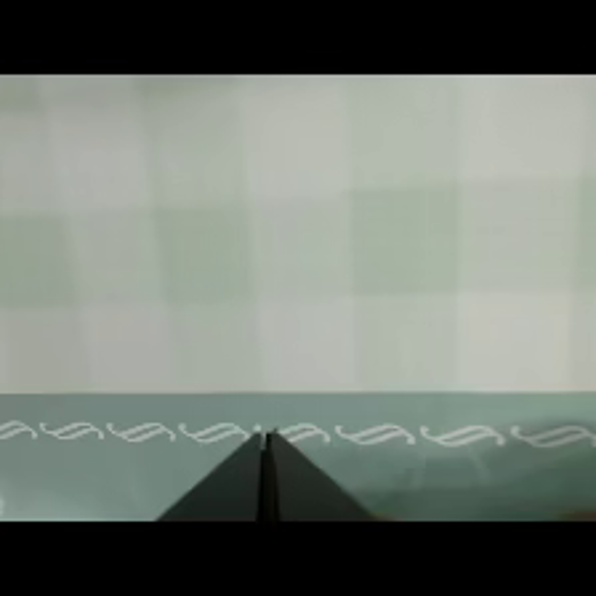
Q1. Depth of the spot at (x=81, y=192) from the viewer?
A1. 26.1 centimeters

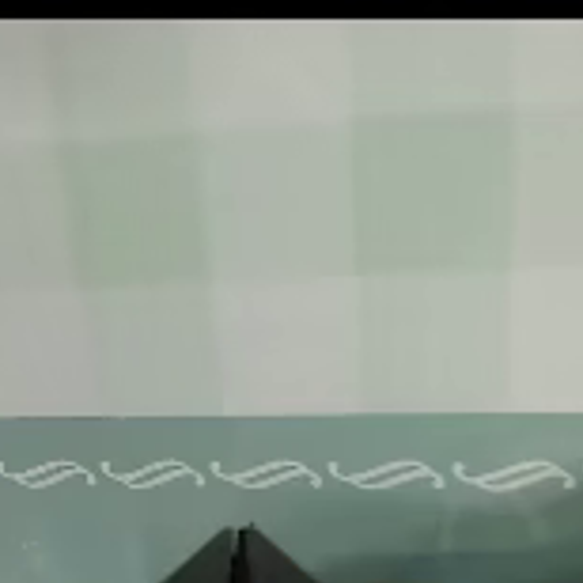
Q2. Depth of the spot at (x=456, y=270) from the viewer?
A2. 24.4 centimeters

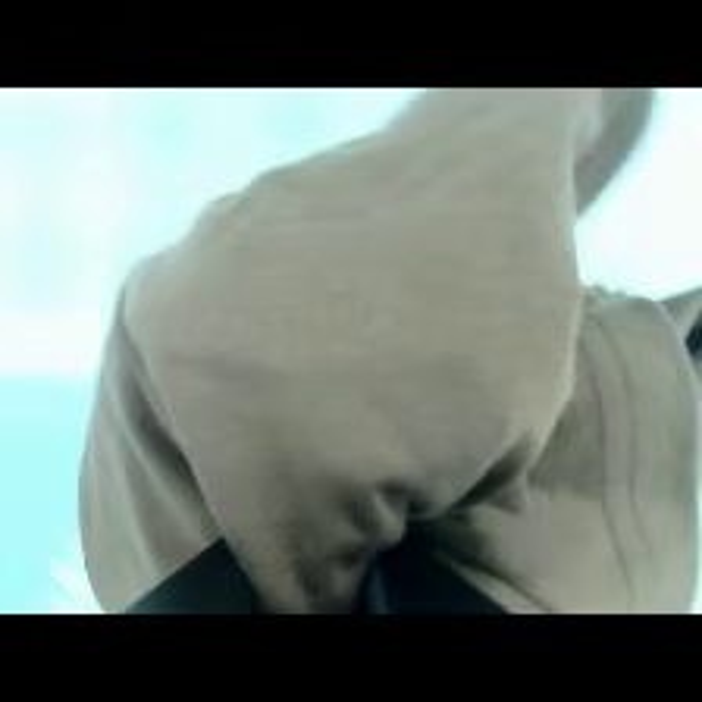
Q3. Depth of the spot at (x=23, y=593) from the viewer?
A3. 43.8 centimeters

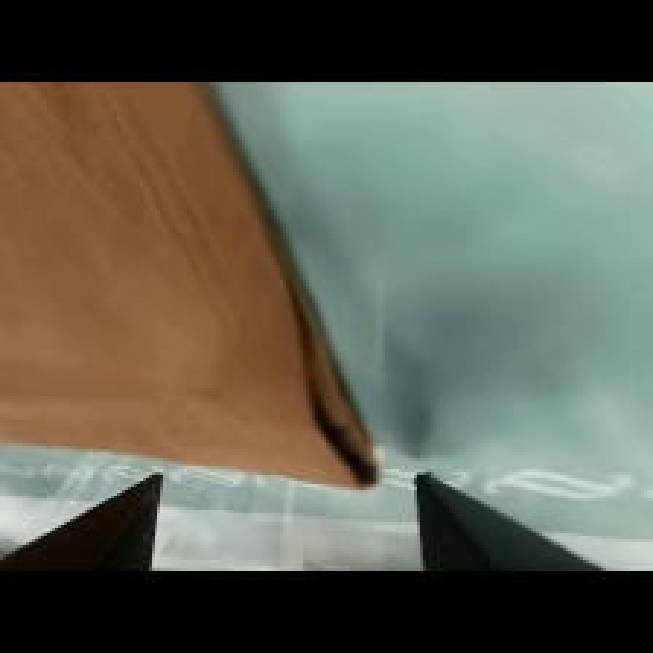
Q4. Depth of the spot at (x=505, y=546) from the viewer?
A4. 14.4 centimeters

